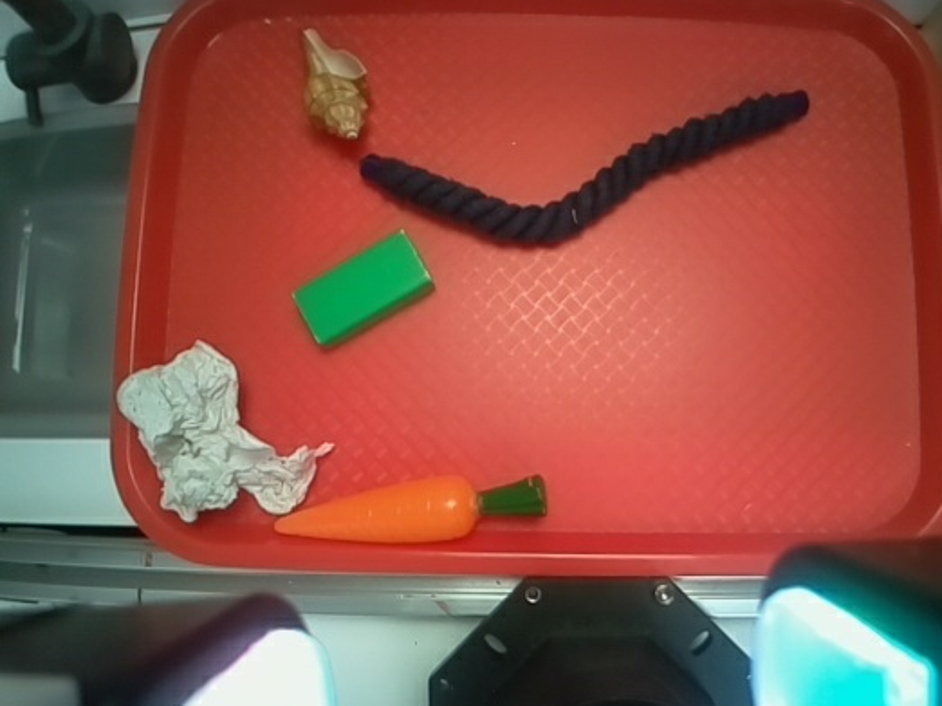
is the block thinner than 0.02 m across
No
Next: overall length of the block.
0.062 m
